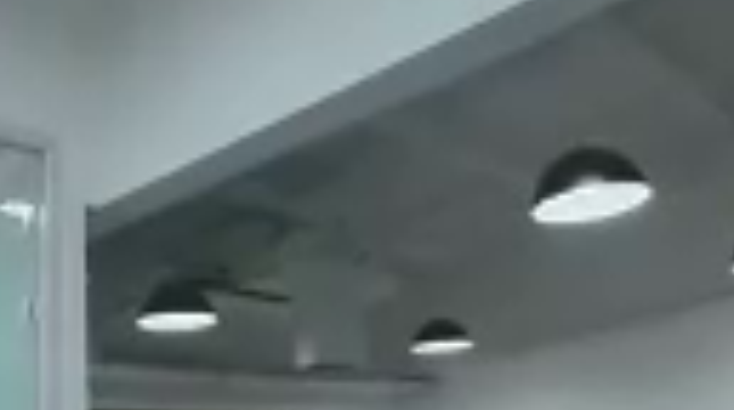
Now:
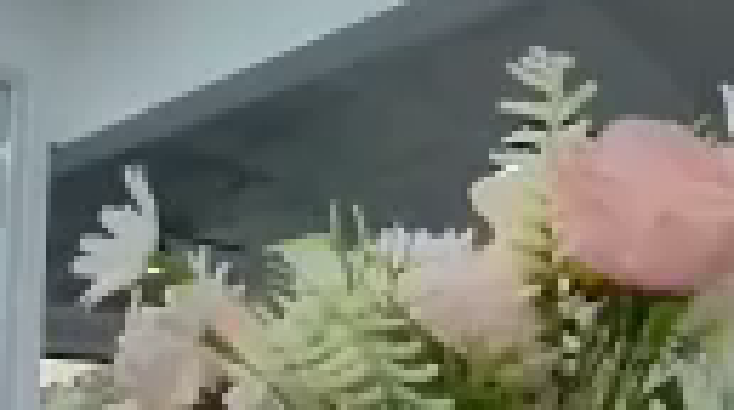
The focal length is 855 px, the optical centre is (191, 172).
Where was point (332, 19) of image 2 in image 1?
[358, 67]
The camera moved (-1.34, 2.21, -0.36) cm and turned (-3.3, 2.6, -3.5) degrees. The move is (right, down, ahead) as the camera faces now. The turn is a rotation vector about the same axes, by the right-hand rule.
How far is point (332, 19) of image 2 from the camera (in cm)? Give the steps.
In image 1: (358, 67)
Lens distortion: small
Without the rotation = (358, 67) rotated by (3.3, -2.6, 3.5) degrees = (327, 27)
Shift in y = 27 − 19 = 8 px, too small to triangulate
Depth ≈ 236.7 cm
